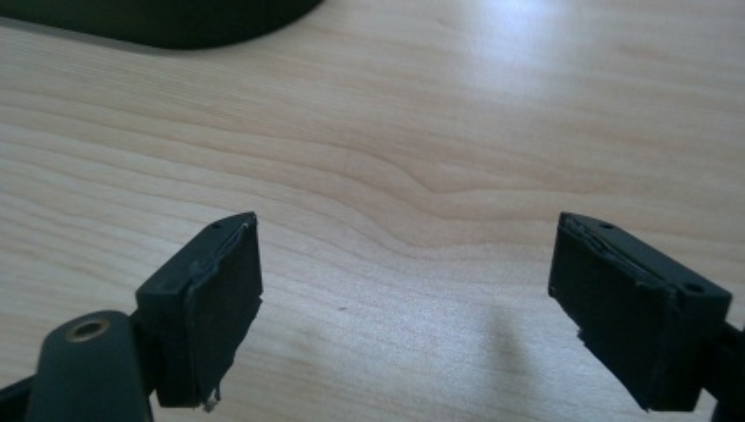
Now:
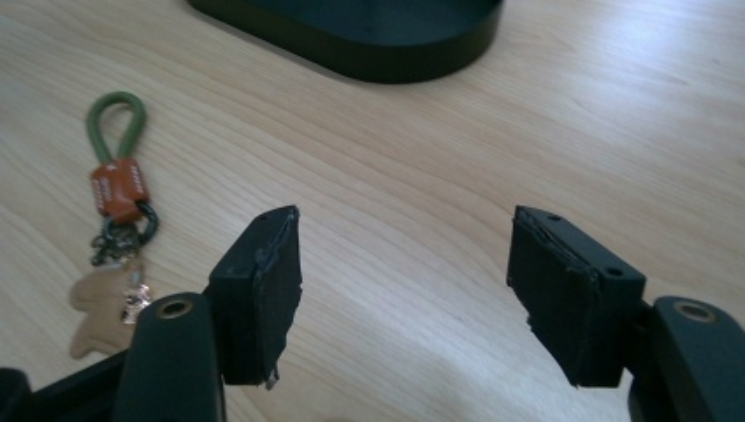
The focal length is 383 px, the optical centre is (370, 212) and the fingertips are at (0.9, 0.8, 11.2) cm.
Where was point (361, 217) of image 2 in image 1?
[198, 210]
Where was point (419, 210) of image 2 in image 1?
[273, 183]
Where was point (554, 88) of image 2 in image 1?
[414, 14]
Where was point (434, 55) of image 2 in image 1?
[278, 2]
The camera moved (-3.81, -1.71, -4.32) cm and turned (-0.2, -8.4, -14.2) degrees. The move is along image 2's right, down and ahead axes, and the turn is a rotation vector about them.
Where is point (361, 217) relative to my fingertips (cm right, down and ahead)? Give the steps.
In image 1: (198, 210)
Lens distortion: small
With the camera's turn undone = (198, 210) rotated by (0.2, 8.4, 14.2) degrees = (267, 176)
Shift in x = 267 - 361 = -94 px
Pixels from centre = 267 - 370 = -103 px
Depth = (focal length · move right - pixels from centre · move ahead) / shift = (383 · (-3.81) - (-103) · (-4.32)) / (-94) = (-1459.23 - 444.96) / (-94) = -1904.19 / (-94) = 20.3 cm
Right of the camera = (x - centre x) · depth / focal length = (361 - 370) · 20.3 / 383 = -0.5 cm
Down from the camera = (y - centre y) · depth / focal length = (217 - 212) · 20.3 / 383 = 0.3 cm
Offset = (right, down, depth) - fingertips = (-0.5, 0.3, 20.3) - (0.9, 0.8, 11.2) = (-1.4, -0.5, 9.1) cm
Between the fingers? no
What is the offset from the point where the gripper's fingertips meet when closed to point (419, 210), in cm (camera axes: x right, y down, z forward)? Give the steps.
In image 1: (273, 183)
Lens distortion: small
With the camera's turn undone = (273, 183) rotated by (0.2, 8.4, 14.2) degrees = (340, 167)
Shift in x = 340 - 419 = -79 px
Pixels from centre = 340 - 370 = -30 px
Depth = (focal length · move right - pixels from centre · move ahead) / shift = (383 · (-3.81) - (-30) · (-4.32)) / (-79) = (-1459.23 - 129.6) / (-79) = -1588.83 / (-79) = 20.1 cm
Right of the camera = (x - centre x) · depth / focal length = (419 - 370) · 20.1 / 383 = 2.6 cm
Down from the camera = (y - centre y) · depth / focal length = (210 - 212) · 20.1 / 383 = -0.1 cm
Offset = (right, down, depth) - fingertips = (2.6, -0.1, 20.1) - (0.9, 0.8, 11.2) = (1.7, -0.9, 8.9) cm
Between the fingers? no
